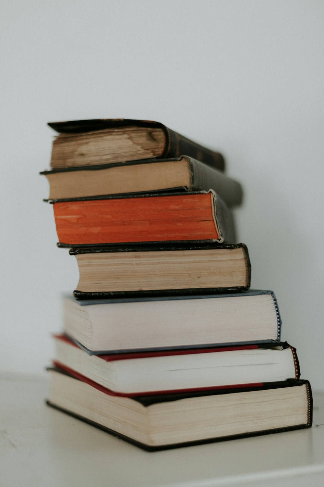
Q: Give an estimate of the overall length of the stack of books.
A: It's about 280mm long.
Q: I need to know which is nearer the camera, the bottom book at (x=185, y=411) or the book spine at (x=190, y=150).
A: The bottom book, I think.
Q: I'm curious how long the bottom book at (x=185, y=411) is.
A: Around 210mm long.
